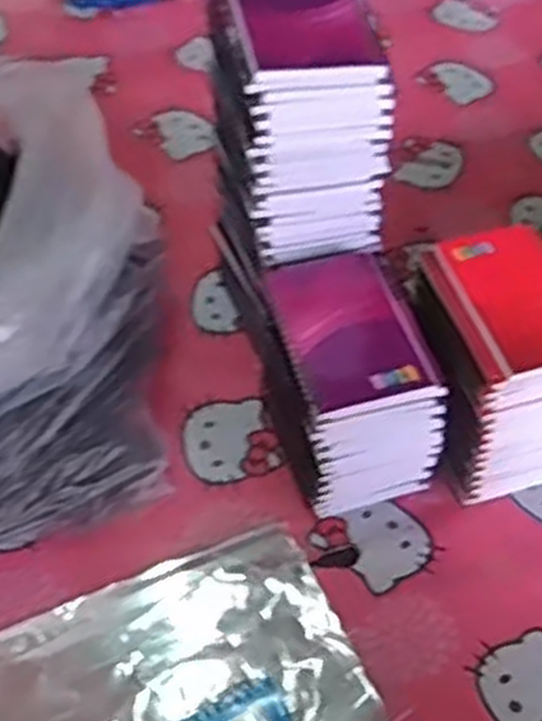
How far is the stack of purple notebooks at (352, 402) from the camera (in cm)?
69.5
